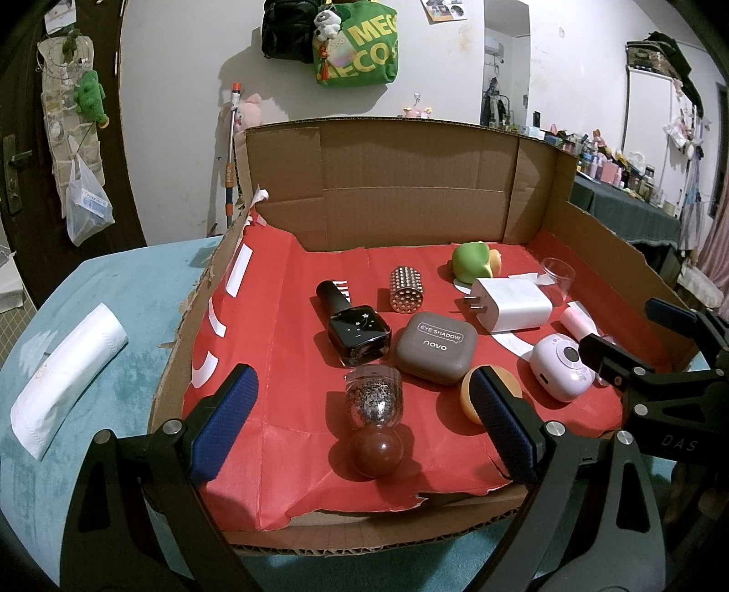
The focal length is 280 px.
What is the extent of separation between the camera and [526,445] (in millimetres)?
60

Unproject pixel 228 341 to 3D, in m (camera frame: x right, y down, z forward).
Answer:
(-0.079, 0.031, 0.153)

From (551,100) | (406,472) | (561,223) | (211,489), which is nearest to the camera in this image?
(211,489)

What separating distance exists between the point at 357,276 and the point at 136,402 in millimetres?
218

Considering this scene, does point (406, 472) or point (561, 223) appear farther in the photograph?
point (561, 223)

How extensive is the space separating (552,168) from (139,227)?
1656mm

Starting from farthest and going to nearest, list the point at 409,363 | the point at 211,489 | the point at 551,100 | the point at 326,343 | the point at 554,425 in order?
the point at 551,100 > the point at 326,343 > the point at 409,363 > the point at 211,489 > the point at 554,425

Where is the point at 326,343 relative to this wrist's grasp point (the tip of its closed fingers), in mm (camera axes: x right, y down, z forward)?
(-25, 2, 62)

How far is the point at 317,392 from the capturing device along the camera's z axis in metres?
0.160

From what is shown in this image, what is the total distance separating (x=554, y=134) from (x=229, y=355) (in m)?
1.680

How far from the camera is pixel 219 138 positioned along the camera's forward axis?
991mm

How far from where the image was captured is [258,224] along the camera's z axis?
0.250 metres

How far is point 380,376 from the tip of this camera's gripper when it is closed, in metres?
0.015

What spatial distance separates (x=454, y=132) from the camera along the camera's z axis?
236 millimetres

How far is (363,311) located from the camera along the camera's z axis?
0.190m

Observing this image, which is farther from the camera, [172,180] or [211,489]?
[172,180]

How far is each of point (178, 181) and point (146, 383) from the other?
1.301 meters

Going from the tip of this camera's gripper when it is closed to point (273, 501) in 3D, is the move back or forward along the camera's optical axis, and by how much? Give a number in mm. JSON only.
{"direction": "back", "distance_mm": 32}

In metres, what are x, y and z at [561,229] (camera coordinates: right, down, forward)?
(0.246, -0.076, 0.278)

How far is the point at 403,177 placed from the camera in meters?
0.262

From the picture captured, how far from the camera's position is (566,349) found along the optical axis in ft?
0.496

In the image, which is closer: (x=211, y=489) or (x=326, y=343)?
(x=211, y=489)

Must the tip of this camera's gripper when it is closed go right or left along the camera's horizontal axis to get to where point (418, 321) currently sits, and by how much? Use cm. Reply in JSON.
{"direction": "right", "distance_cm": 3.8}

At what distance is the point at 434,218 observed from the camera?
291 mm

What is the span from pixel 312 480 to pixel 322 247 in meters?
0.227

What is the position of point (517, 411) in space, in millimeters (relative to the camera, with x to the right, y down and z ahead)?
(49, 38, 73)

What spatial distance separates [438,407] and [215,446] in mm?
124
